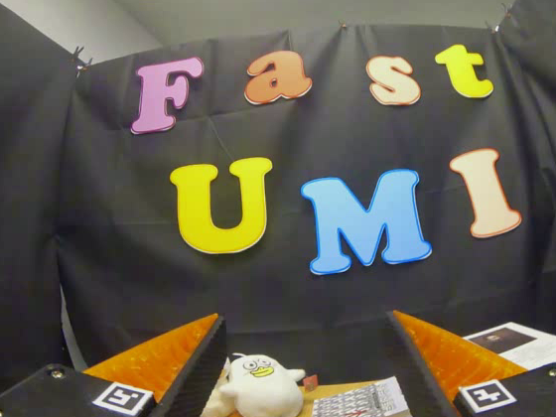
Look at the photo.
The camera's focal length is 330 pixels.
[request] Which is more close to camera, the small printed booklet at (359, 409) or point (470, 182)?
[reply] the small printed booklet at (359, 409)
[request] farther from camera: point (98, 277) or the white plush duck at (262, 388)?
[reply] point (98, 277)
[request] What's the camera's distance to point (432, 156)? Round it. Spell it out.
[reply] ninety-one centimetres
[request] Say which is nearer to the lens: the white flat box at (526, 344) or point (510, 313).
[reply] the white flat box at (526, 344)
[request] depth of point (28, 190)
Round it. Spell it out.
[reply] ninety centimetres
